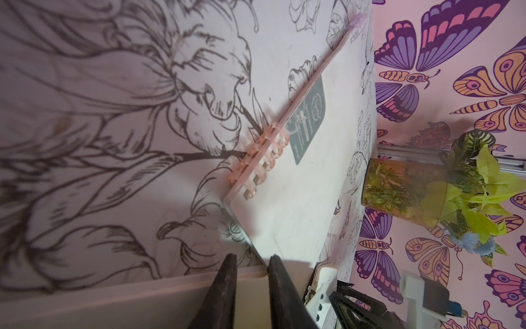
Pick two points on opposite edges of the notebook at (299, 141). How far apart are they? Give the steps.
Physical size ≈ 16.7 cm
Edges: (260, 258), (330, 54)
Apparent size = √((330 - 260)² + (258 - 54)²) = 216 px
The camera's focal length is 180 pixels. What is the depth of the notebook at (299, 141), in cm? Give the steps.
Depth = focal length · physical size / apparent size = 180 · 16.7 / 216 = 13.9 cm
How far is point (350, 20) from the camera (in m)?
0.207
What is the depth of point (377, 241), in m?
0.680
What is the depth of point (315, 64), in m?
0.153
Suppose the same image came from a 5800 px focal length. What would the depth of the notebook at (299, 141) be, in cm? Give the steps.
Depth = focal length · physical size / apparent size = 5800 · 16.7 / 216 = 448.4 cm
